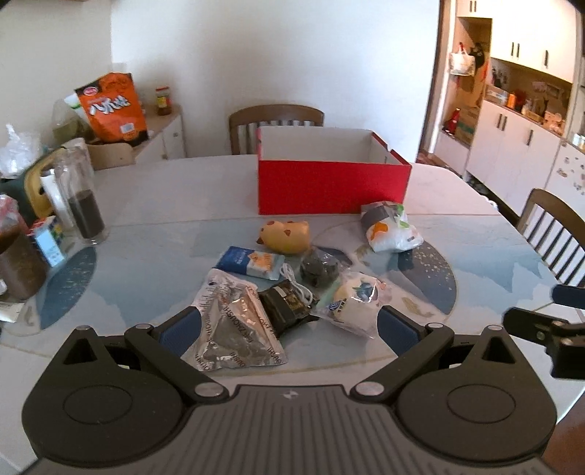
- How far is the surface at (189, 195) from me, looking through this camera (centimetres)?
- The depth is 54.2 centimetres.
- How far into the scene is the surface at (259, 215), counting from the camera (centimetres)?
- 49.3 centimetres or so.
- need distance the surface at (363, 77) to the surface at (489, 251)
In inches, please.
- I'd say 42.4 inches.
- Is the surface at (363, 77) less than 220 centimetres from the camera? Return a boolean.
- true
